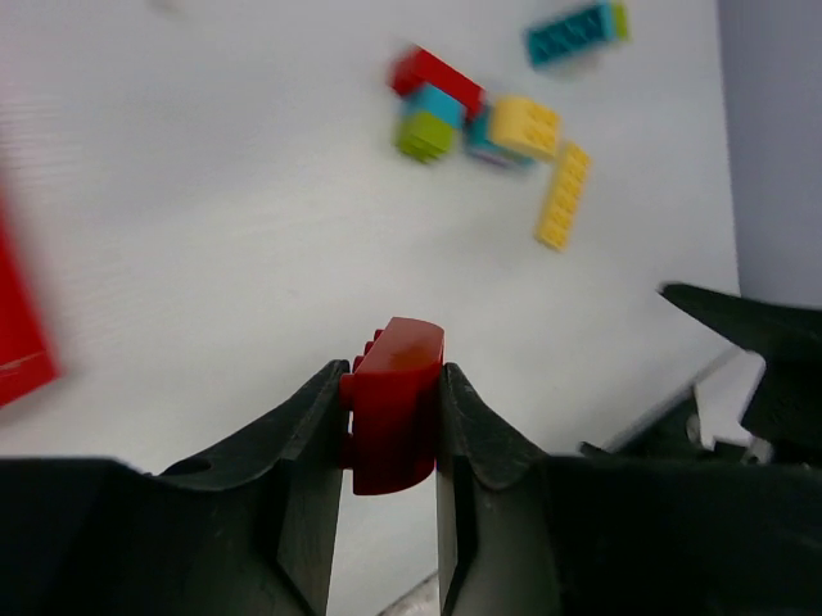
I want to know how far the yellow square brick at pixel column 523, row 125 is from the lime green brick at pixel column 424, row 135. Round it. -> roughly 3 inches
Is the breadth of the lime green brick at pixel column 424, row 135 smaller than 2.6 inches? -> Yes
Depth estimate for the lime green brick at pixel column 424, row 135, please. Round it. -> It's about 13 inches away.
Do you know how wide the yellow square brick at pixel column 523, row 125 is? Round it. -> 2 inches or so.
